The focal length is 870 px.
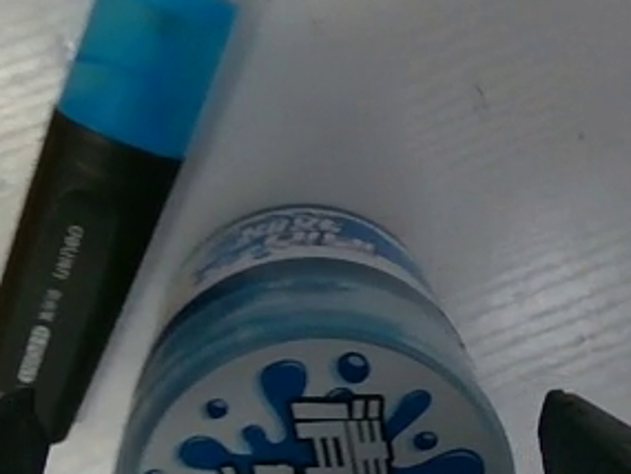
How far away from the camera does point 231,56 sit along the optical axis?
0.599ft

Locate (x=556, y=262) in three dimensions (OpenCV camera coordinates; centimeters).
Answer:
(5.5, 0.6, 19.8)

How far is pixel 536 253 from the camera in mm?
197

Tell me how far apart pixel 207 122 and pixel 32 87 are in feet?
0.120

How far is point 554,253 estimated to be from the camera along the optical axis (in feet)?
0.648

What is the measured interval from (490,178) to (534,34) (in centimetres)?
3.1

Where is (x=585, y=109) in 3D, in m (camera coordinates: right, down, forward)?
(0.058, -0.027, 0.189)

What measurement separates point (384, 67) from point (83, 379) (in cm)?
9.4

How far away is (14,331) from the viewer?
184 millimetres

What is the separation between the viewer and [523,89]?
18.8 centimetres

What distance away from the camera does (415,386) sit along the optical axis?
0.128 m

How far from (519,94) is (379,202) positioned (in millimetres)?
38

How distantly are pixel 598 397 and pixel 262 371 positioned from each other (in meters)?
0.113

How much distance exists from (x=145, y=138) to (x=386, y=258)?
0.171 ft

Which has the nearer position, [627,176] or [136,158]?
[136,158]

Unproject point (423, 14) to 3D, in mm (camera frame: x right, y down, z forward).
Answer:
(22, -46, 183)

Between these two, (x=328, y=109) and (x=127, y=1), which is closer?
(x=127, y=1)

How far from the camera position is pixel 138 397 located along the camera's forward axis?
13.6cm

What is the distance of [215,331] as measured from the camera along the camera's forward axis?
0.131 m

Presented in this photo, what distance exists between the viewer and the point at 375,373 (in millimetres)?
127
